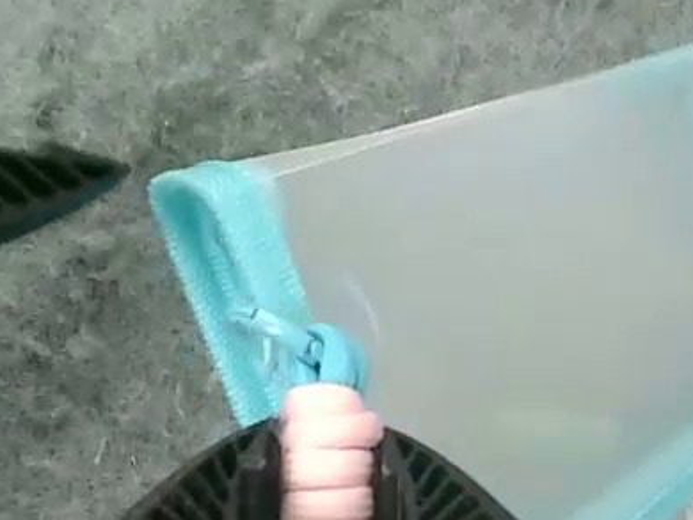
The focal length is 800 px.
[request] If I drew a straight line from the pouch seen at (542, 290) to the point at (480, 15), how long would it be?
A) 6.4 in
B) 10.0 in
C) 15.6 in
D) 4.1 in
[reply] D)
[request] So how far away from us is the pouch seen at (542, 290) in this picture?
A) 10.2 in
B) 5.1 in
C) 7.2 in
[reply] A)
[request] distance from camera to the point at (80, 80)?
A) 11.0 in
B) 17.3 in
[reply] A)
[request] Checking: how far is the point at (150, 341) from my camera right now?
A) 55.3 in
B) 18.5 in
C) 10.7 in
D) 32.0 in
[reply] C)
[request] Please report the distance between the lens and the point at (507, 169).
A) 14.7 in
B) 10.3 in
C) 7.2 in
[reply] B)
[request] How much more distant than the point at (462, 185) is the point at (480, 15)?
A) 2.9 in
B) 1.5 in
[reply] B)
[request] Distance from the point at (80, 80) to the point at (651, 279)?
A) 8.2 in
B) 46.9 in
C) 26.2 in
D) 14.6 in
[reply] A)
